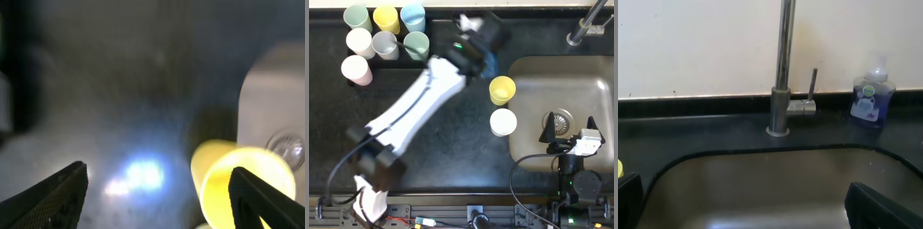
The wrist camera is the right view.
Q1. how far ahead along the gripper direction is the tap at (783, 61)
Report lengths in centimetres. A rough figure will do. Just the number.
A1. 30

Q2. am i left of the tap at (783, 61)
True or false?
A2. True

